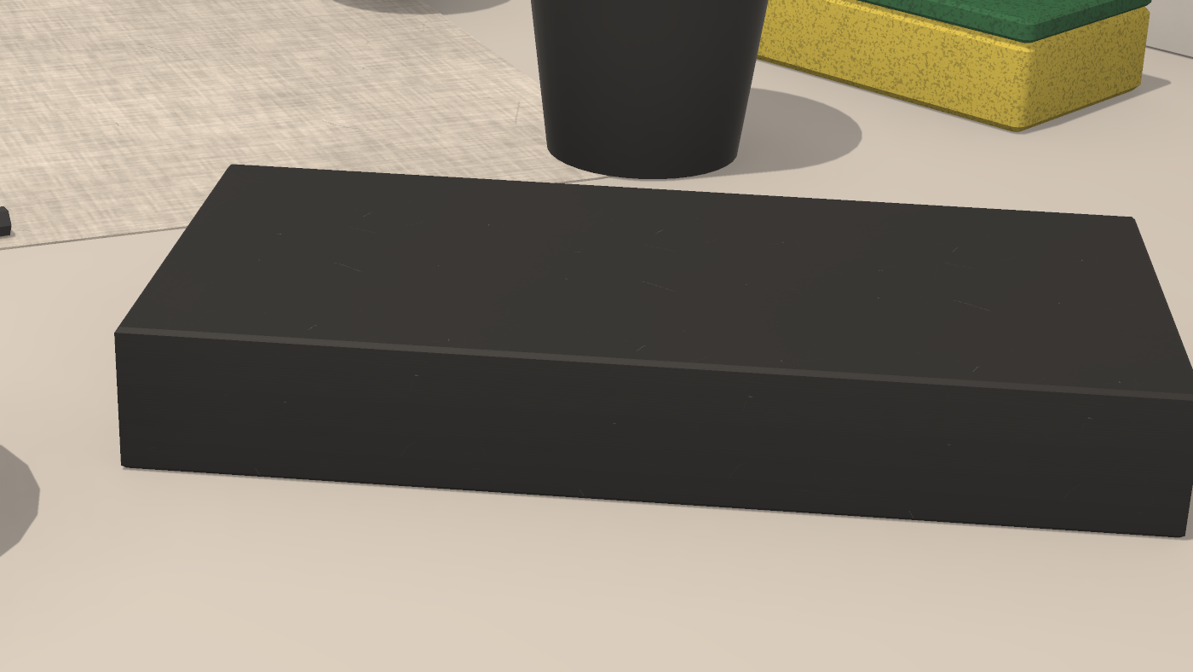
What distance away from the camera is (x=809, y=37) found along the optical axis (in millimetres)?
633

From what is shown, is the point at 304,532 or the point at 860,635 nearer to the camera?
the point at 860,635

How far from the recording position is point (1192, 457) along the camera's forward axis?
389 millimetres

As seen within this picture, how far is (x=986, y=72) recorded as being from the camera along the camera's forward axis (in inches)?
23.47

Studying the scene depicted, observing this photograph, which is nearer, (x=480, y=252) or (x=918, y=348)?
(x=918, y=348)

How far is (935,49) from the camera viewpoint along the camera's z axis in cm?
60.5

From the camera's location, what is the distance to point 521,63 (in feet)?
2.096

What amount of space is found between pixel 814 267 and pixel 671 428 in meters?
0.055

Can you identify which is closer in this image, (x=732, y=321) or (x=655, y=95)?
(x=732, y=321)

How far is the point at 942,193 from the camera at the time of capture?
0.553m

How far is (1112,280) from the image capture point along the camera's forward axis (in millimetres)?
431

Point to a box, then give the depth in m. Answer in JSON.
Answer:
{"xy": [665, 350], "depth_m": 0.394}

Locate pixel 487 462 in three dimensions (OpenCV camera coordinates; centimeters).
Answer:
(-1.9, 2.2, 39.9)

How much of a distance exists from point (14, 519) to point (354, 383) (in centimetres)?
6.0

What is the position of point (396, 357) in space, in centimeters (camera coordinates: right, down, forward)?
(-3.4, 0.4, 39.3)

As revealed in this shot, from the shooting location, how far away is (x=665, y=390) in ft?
1.284

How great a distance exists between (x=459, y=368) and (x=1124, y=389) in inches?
4.34

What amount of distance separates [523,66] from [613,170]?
9.3 cm
